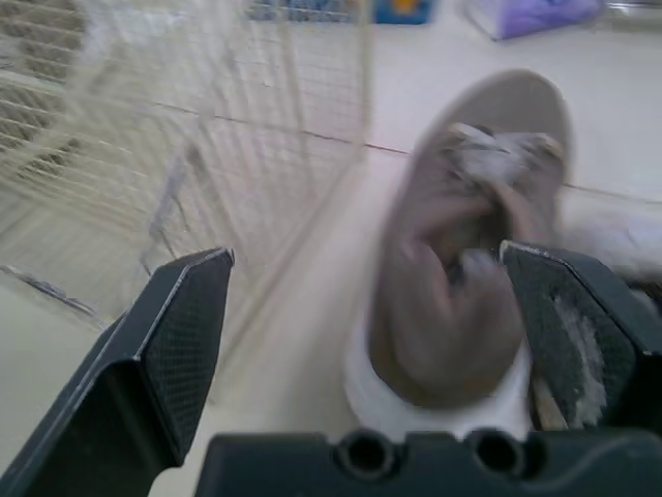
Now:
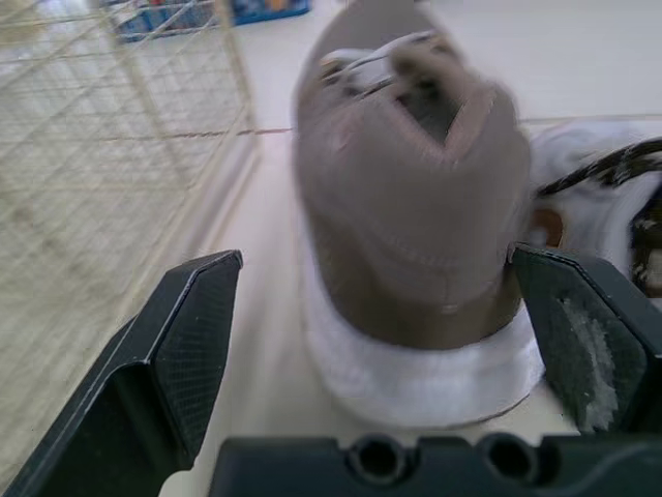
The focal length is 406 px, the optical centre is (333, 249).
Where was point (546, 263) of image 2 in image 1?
on the gripper
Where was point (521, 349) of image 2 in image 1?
hidden
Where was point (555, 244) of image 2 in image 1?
hidden
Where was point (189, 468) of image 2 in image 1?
on the gripper
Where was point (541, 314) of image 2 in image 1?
on the gripper
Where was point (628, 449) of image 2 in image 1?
on the gripper
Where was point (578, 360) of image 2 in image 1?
on the gripper
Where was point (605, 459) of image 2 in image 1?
on the gripper
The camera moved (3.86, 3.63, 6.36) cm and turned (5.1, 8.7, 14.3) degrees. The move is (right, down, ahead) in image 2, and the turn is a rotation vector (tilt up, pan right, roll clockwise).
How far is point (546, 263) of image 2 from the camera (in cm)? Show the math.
Match in image 1: it moves with the camera, so can't triangulate
Depth by eye ~ 8.4 cm
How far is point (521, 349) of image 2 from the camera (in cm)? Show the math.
Match in image 1: hidden, so can't triangulate
Depth by eye ~ 10.3 cm
